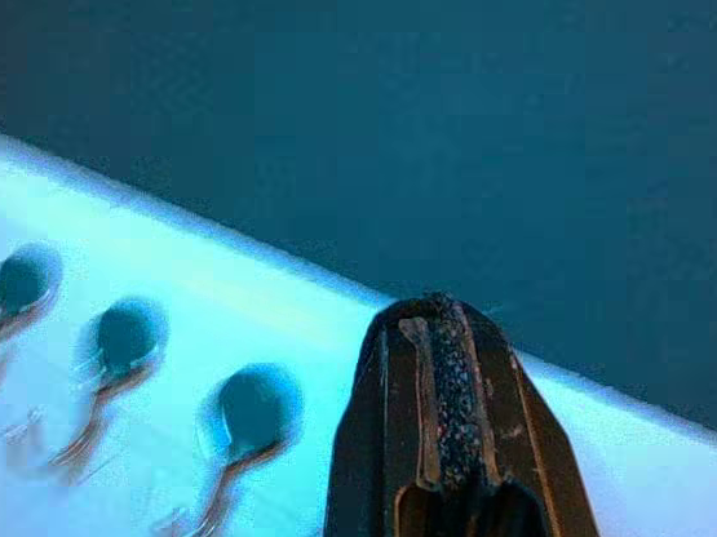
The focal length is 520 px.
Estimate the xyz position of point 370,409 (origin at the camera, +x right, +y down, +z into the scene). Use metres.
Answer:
(0.002, 0.020, 0.076)

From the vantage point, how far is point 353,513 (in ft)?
0.21

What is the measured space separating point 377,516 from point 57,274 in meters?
0.14

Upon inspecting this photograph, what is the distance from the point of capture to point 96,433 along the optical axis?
0.14m

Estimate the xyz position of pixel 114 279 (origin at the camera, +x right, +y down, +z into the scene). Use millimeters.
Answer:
(-71, 3, 156)

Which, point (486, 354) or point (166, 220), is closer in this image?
point (486, 354)

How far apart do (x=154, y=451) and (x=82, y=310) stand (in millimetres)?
48

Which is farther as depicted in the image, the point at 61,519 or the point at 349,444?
the point at 61,519

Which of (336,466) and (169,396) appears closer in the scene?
(336,466)

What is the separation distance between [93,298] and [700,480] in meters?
0.16

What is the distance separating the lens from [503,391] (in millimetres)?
72

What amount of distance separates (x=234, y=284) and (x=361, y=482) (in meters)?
0.09

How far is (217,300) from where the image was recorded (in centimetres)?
14.6

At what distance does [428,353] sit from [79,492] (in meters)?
0.11

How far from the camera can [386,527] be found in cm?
6.1

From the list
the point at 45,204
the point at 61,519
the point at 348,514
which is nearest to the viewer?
the point at 348,514

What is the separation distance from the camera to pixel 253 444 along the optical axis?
0.423 ft

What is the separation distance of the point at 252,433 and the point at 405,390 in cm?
6.6

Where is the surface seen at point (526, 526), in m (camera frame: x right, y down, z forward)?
(0.020, 0.031, 0.062)

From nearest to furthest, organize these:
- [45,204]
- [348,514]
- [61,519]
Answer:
1. [348,514]
2. [61,519]
3. [45,204]

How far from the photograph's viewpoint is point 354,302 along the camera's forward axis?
137mm

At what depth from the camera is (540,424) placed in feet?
0.23

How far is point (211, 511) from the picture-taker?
0.13m
